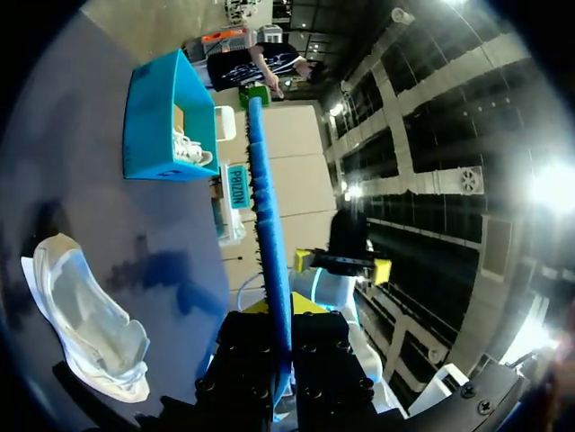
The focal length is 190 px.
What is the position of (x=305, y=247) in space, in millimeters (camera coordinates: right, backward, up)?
(244, -2291, -323)

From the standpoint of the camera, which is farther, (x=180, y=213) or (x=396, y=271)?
(x=396, y=271)

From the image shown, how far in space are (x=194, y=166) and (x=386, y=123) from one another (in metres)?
5.527

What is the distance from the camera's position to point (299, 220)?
7.641ft

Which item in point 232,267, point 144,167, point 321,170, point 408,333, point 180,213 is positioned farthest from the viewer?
point 408,333

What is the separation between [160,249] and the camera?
0.425 m

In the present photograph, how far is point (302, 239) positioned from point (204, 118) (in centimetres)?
187.6

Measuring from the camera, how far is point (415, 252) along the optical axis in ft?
13.505

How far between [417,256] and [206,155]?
17.166 ft

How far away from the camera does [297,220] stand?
2326mm

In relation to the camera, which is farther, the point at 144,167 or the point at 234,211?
the point at 234,211

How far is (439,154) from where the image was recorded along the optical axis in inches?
118.51

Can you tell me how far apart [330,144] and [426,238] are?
5007 millimetres

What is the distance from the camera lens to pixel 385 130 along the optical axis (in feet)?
14.547

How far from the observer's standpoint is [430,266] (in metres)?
3.597

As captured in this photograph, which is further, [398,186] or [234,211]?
[398,186]

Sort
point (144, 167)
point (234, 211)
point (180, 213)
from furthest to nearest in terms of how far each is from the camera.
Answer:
1. point (234, 211)
2. point (180, 213)
3. point (144, 167)

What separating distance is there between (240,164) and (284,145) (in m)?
0.637

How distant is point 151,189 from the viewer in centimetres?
40.8

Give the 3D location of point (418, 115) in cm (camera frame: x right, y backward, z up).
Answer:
(322.8, -326.5, 255.3)

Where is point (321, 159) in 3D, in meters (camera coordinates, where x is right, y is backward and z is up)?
(0.477, -2.445, 0.819)

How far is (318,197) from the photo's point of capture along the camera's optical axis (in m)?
2.380

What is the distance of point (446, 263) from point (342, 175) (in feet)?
16.019
